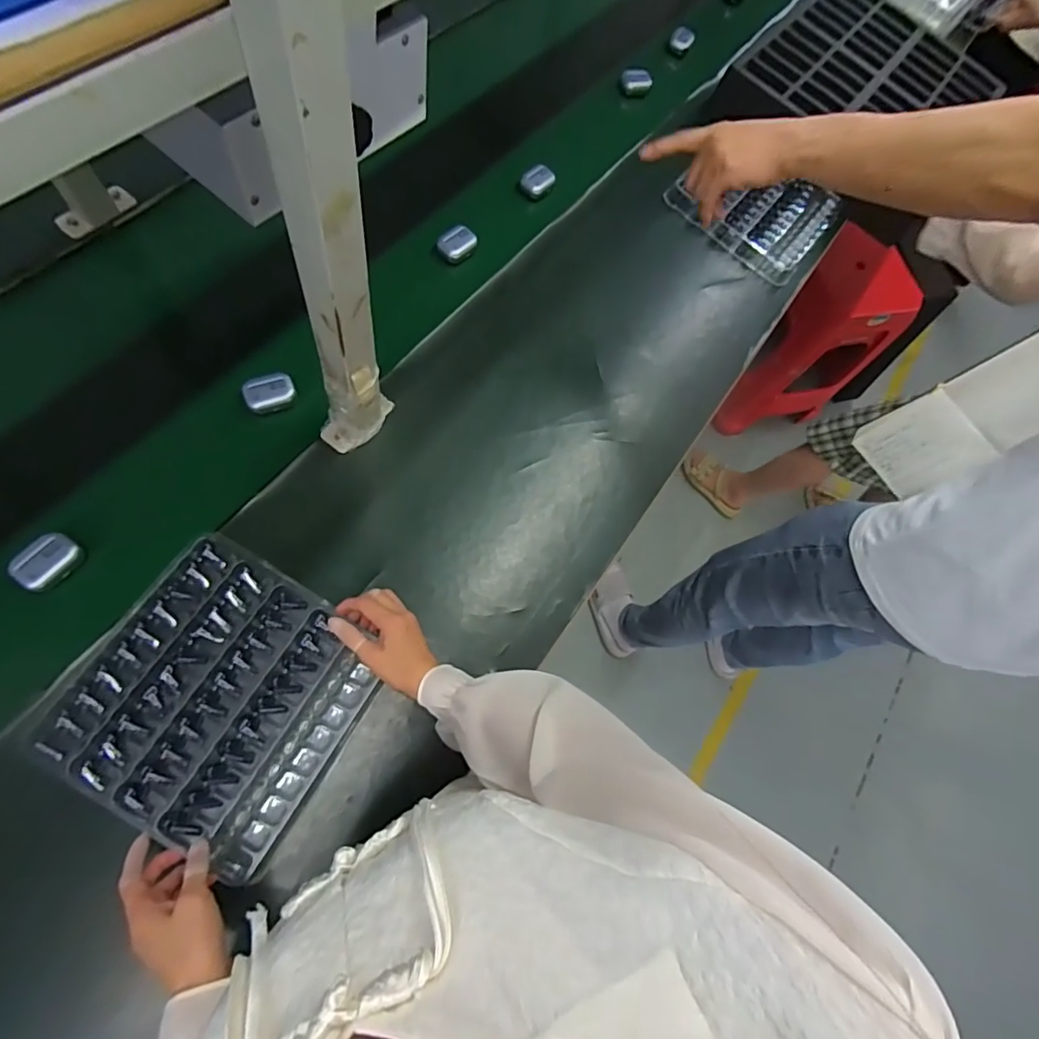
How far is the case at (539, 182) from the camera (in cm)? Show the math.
Endpoints: (549, 168), (524, 194)
Actual span: about 5.8 cm
Span in pixels = sqrt((549 - 524)^2 + (194 - 168)^2) = 36 px
Focal length: about 530 px
Depth = focal length * actual span / span in pixels = 530 * 5.8 / 36 = 85.4 cm
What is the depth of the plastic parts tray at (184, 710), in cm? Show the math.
Endpoints: (288, 577), (126, 821)
Actual span: about 29.1 cm
Span in pixels = sqrt((288 - 126)^2 + (821 - 577)^2) = 293 px
Depth = focal length * actual span / span in pixels = 530 * 29.1 / 293 = 52.6 cm
